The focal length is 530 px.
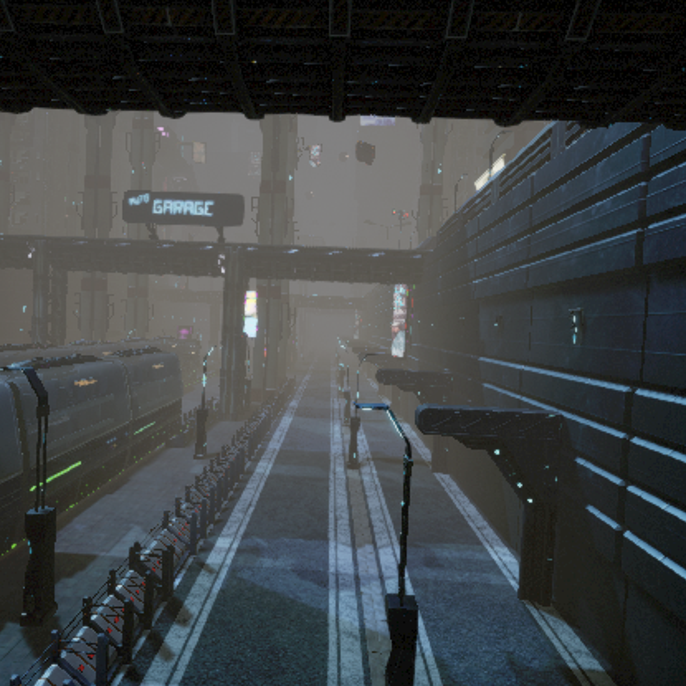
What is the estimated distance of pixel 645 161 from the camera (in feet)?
36.0

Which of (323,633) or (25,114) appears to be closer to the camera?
(323,633)

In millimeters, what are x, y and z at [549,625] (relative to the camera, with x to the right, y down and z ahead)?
(4865, 6755, 13041)

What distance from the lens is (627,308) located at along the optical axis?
11.6 m

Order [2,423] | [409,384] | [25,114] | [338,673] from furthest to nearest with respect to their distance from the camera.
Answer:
[25,114] → [409,384] → [2,423] → [338,673]

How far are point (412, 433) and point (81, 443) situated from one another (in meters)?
22.5

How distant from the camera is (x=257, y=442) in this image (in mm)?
28299

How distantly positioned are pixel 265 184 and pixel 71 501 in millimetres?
33143

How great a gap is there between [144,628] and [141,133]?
181 feet

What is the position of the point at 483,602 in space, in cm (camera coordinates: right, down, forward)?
(354, 667, 1388)

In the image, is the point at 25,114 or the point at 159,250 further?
the point at 25,114

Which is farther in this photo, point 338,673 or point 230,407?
point 230,407

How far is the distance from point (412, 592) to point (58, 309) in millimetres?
34648

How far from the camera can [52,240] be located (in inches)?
1423

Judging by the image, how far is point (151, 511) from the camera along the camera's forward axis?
60.1 ft

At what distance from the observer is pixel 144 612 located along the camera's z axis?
11274 millimetres

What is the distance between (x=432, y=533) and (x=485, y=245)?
11208mm

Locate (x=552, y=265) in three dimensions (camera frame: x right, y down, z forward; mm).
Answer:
(5667, -2116, 15013)

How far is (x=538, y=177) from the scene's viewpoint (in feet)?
53.9

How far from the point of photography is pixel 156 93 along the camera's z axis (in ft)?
24.2

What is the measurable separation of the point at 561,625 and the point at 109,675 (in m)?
10.2

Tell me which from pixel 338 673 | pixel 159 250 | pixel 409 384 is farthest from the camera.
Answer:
pixel 159 250

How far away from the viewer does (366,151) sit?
155 feet
